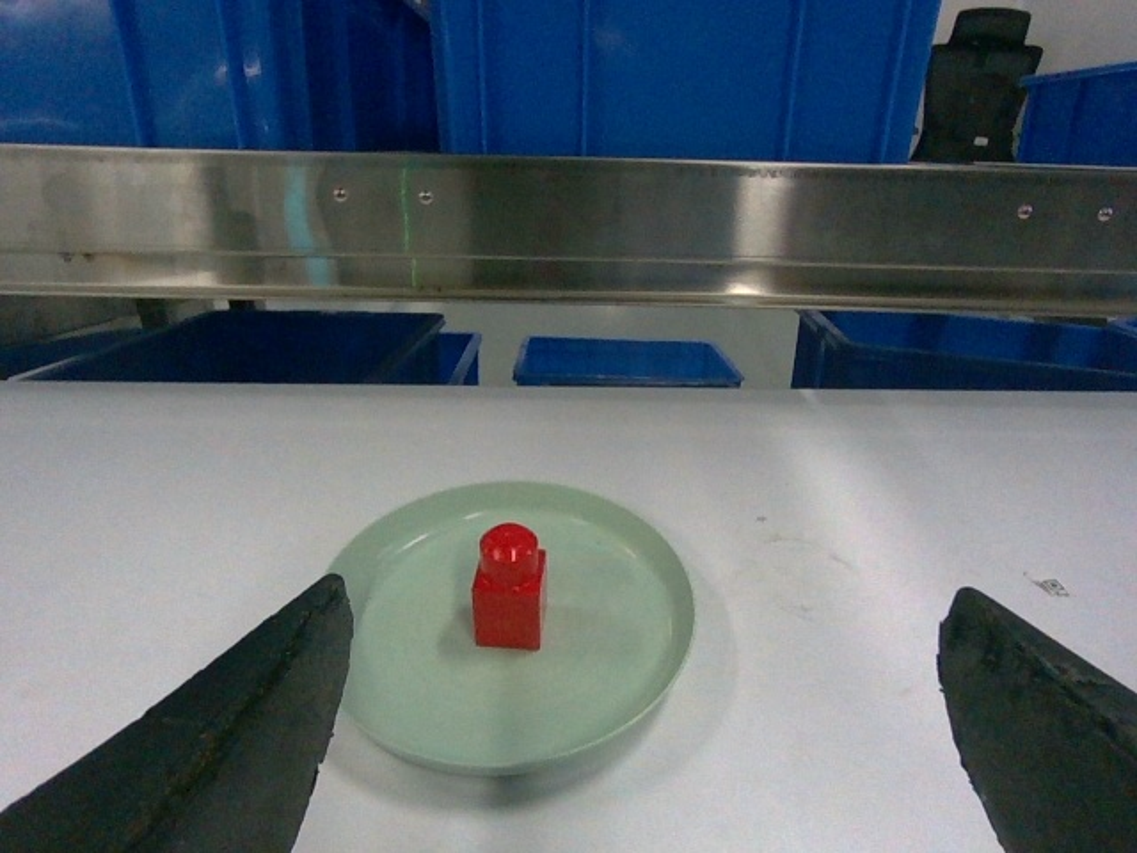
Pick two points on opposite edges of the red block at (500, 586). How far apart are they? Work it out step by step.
True size: about 3.2 cm
Edges: (473, 586), (544, 586)
Size in the image = 544 - 473 = 71 px
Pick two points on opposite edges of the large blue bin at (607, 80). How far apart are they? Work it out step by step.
True size: about 31.6 cm
Edges: (437, 80), (922, 80)
Size in the image = 922 - 437 = 485 px
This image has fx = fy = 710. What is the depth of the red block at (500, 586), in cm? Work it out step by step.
Depth = focal length * true size / size in the image = 710 * 3.2 / 71 = 32.0 cm
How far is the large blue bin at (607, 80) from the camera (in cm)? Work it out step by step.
Depth = focal length * true size / size in the image = 710 * 31.6 / 485 = 46.3 cm
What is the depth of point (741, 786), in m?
0.283
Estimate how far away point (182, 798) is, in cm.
6.4
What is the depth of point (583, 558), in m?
0.390
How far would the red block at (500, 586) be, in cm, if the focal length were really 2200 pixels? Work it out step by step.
Depth = focal length * true size / size in the image = 2200 * 3.2 / 71 = 99.2 cm
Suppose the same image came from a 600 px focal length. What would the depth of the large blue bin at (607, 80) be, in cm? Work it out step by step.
Depth = focal length * true size / size in the image = 600 * 31.6 / 485 = 39.1 cm
